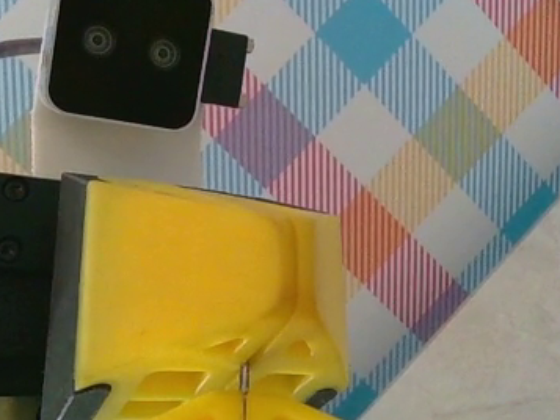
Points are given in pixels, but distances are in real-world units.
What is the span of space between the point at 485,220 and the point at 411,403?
26.9 cm

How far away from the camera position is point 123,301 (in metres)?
0.091

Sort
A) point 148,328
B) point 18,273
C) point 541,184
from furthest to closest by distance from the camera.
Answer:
1. point 541,184
2. point 18,273
3. point 148,328

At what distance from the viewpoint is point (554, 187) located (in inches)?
32.78

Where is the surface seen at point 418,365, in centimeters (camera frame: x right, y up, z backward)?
(15.5, -17.6, -71.3)

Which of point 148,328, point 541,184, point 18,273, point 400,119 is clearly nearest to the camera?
point 148,328

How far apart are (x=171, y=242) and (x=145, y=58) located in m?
0.092

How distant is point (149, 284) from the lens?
0.297ft

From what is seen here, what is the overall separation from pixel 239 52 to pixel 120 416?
116 millimetres

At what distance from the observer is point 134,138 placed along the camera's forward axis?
0.173m

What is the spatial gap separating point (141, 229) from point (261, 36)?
2.154 ft

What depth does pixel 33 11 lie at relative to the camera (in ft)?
2.158

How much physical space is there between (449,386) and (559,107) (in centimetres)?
40.4

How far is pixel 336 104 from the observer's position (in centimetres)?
74.7

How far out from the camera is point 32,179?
146 mm

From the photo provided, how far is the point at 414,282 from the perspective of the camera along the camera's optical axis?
2.619 ft

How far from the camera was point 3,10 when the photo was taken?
65.0 centimetres

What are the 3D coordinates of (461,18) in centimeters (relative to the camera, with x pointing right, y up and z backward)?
(22.5, 23.9, -77.5)

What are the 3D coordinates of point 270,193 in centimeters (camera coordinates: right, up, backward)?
(-1.2, 2.0, -74.0)

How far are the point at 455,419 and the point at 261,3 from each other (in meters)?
0.492

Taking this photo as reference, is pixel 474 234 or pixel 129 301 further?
pixel 474 234

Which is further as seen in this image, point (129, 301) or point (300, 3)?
point (300, 3)

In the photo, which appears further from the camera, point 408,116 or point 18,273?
point 408,116
